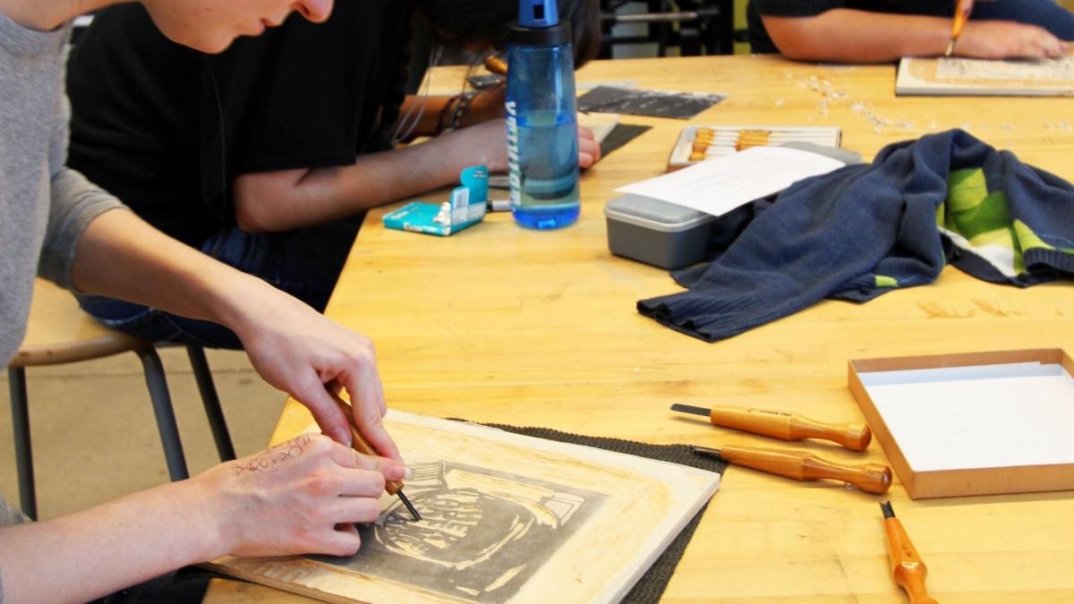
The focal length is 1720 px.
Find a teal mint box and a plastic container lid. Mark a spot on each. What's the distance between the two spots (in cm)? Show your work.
Teal mint box: pixel (447, 211), depth ≈ 200.1 cm
Plastic container lid: pixel (654, 213), depth ≈ 185.1 cm
Offset across the image ≈ 23.1 cm
Depth offset = 200.1 - 185.1 = 15.0 cm
Straight-line distance = sqrt(offset across the image^2 + depth offset^2) = sqrt(23.1^2 + 15.0^2) = 27.5 cm
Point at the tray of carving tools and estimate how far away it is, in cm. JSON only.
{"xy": [742, 140], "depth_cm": 215.2}
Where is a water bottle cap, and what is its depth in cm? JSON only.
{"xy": [538, 35], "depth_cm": 192.5}
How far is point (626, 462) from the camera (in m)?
1.486
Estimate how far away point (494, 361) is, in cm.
167.4
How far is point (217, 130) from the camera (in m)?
2.007
